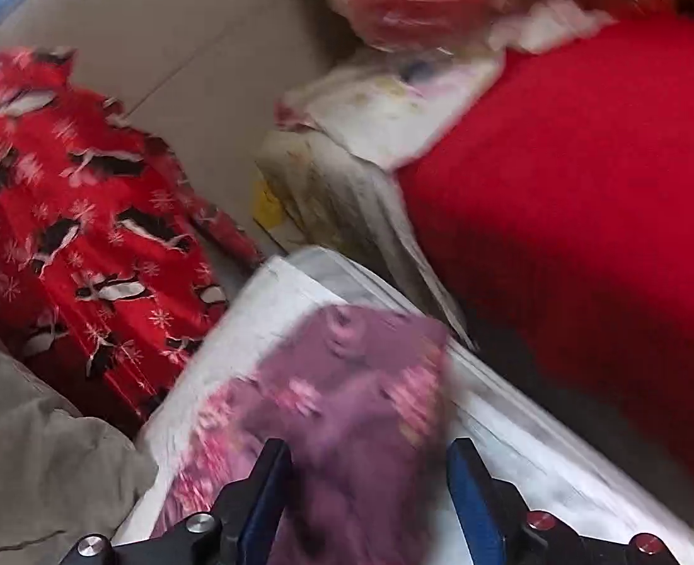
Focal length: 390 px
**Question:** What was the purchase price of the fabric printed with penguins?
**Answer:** The price cannot be determined.

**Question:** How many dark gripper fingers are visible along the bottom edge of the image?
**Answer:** There are two gripper fingers visible.

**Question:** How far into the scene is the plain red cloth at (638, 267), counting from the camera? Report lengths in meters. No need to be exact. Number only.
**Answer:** 0.13

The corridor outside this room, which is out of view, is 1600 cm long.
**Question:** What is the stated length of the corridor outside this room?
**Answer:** 1600 cm.

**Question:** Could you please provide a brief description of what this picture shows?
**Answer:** The picture shows a purple floral cloth lying on a white surface in front of two gripper fingers, with red fabrics to either side.

